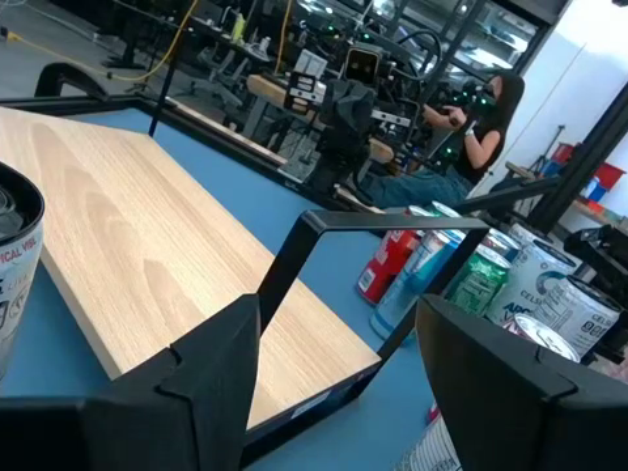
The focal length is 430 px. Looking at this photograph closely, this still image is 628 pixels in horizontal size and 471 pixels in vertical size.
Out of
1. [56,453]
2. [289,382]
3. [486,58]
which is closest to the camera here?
[56,453]

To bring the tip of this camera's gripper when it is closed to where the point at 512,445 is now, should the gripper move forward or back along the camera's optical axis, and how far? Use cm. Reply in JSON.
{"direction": "back", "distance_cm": 4.2}

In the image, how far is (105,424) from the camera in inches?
1.46

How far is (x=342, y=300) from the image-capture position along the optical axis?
1.654ft

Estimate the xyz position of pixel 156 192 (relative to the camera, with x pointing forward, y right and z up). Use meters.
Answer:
(0.414, -0.156, 0.042)

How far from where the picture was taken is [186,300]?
296mm

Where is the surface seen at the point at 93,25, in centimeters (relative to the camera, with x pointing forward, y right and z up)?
(326.6, -173.2, 164.7)

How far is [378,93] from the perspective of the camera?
0.627 m

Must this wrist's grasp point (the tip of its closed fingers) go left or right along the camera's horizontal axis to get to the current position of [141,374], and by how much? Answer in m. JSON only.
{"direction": "left", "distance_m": 0.032}

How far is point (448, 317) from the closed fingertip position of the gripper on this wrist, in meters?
0.030

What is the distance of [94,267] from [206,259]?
0.092 meters

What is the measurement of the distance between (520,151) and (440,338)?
8.763 feet

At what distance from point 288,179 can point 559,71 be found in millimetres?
2317

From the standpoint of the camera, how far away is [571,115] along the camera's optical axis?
2.381 m

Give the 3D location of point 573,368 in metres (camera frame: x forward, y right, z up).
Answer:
(0.068, 0.041, -0.021)

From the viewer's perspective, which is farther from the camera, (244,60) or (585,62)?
(244,60)

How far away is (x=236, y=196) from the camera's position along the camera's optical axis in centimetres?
60.9

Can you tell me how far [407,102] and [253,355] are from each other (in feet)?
2.003

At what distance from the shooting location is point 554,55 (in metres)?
2.422

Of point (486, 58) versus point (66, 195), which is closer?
point (66, 195)

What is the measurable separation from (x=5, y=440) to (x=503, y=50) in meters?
3.283

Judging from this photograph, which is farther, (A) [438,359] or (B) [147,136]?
(B) [147,136]

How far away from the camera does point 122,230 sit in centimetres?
33.3

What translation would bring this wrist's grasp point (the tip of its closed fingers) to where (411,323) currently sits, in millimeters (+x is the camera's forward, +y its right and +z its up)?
(238, 72, -51)

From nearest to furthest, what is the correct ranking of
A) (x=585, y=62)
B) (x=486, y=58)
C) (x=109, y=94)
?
(x=109, y=94), (x=585, y=62), (x=486, y=58)

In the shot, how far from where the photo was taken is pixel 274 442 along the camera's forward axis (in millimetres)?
281
